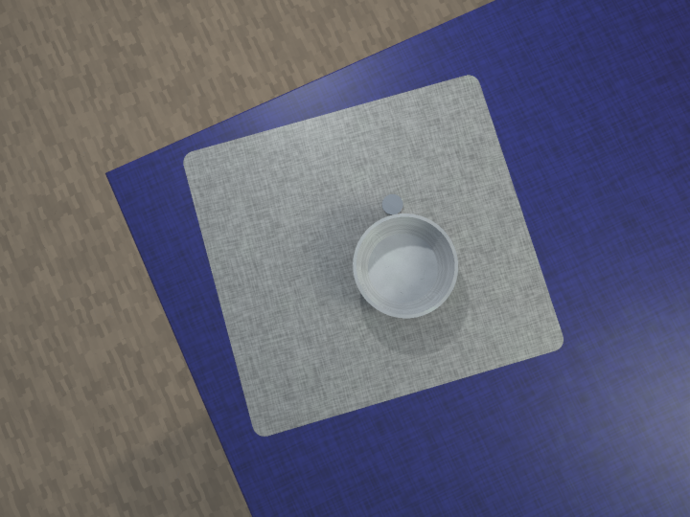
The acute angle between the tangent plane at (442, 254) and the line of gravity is 28 deg.
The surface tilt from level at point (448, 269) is 65 deg.
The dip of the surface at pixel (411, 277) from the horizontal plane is 0 deg.
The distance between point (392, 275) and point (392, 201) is 7.8 cm.
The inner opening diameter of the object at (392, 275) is 9.8 cm.
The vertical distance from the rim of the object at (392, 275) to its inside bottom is 2.6 cm.
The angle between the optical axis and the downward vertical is 6 deg.
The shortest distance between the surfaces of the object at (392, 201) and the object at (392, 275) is 1.6 cm.
